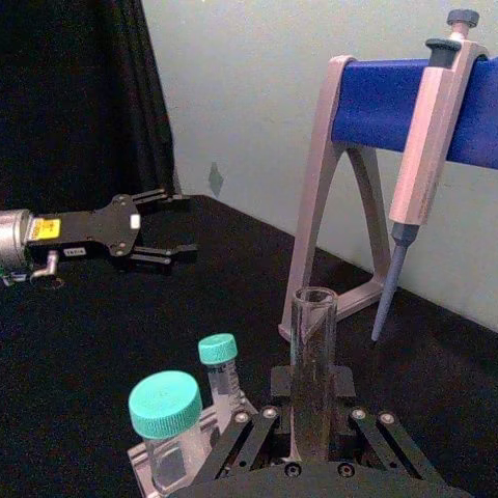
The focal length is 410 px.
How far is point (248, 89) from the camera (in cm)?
66.8
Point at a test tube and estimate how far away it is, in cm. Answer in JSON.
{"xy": [311, 398], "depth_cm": 14.1}
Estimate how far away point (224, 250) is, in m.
0.646
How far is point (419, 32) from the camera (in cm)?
40.3
